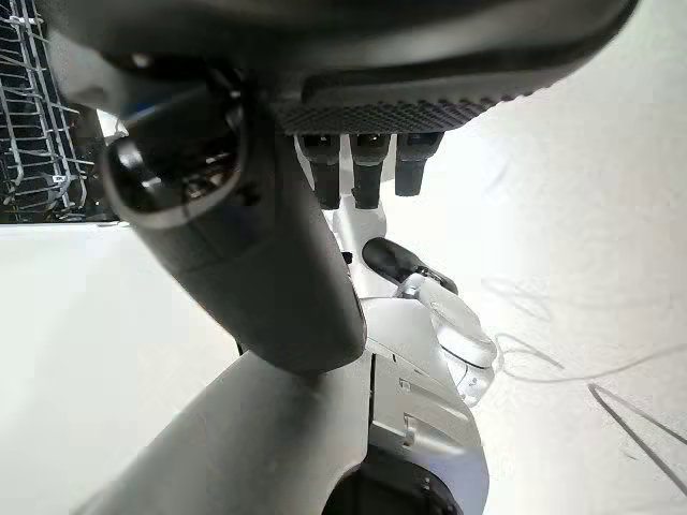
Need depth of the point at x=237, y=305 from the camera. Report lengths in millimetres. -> 63 mm
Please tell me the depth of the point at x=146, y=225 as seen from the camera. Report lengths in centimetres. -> 5.0 cm
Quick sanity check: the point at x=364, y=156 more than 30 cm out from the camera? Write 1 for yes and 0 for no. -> 0
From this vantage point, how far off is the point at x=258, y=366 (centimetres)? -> 9.5 cm
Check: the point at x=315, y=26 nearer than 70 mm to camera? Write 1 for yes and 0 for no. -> 1
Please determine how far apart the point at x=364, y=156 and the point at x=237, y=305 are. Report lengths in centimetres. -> 9.9 cm
